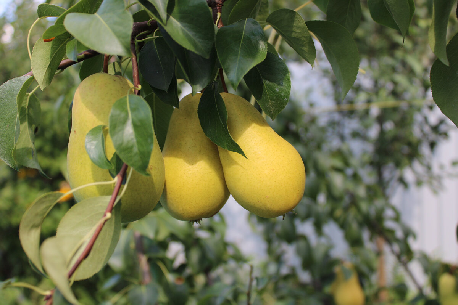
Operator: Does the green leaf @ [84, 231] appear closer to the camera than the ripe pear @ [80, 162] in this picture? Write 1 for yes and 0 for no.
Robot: 1
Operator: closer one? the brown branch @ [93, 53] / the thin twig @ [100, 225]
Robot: Looks like the thin twig.
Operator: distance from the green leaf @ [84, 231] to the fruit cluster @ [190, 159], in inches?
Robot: I get 4.5 inches.
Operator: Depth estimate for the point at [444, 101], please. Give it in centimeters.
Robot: About 39.7 centimeters.
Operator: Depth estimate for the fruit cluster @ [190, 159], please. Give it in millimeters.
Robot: Looks like 392 millimeters.
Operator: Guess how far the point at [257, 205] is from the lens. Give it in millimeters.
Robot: Roughly 379 millimeters.
